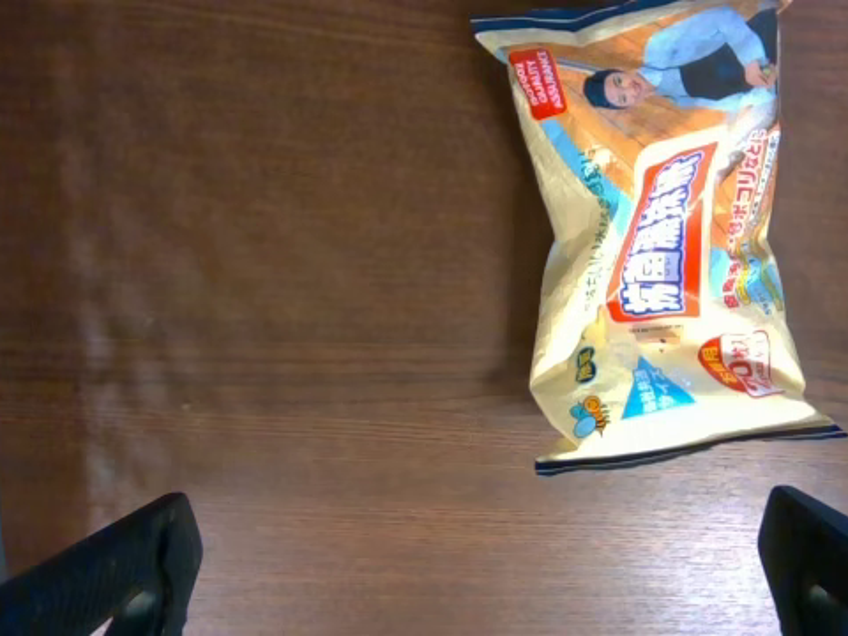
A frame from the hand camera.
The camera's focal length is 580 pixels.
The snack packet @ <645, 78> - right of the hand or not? Yes
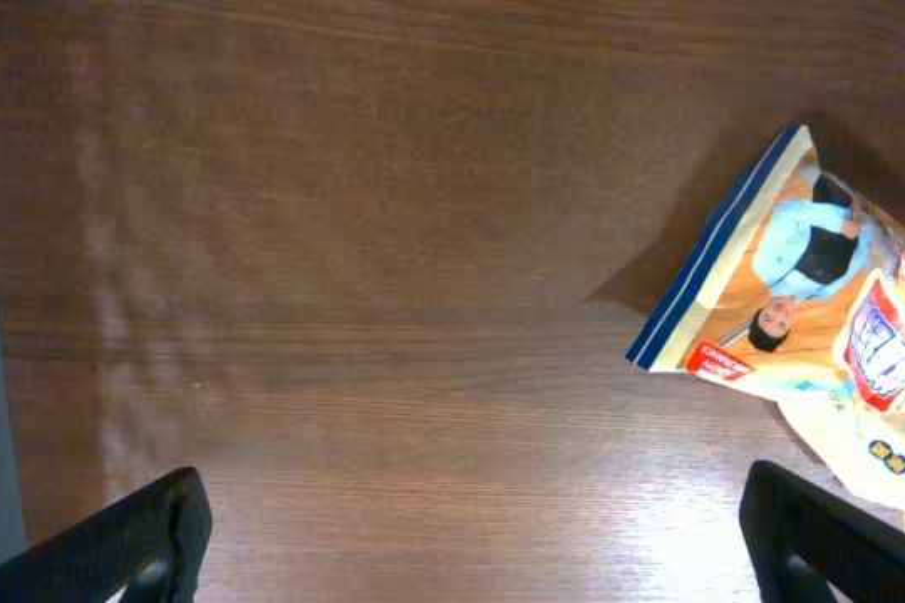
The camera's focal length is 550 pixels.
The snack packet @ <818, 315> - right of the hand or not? Yes
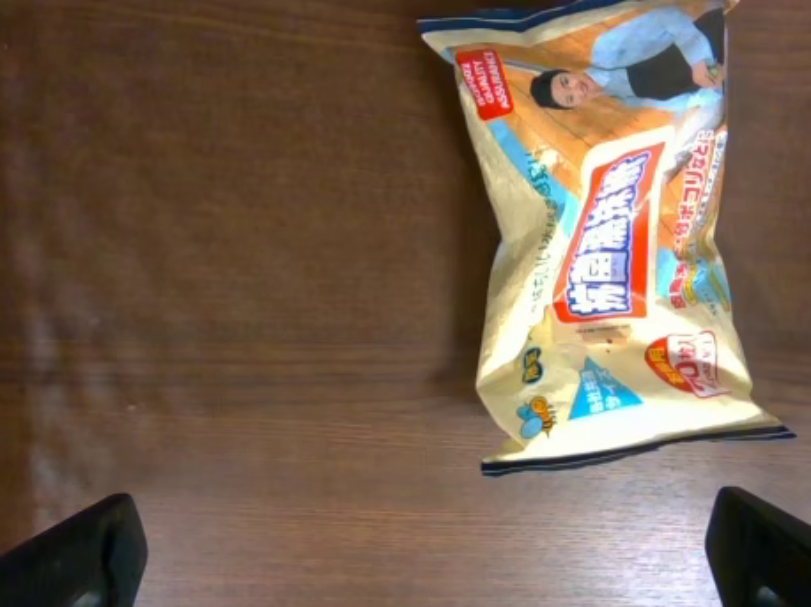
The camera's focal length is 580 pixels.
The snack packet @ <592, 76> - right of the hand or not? Yes
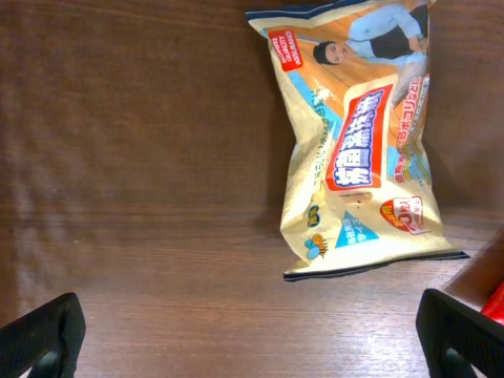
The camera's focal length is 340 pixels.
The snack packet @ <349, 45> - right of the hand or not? Yes
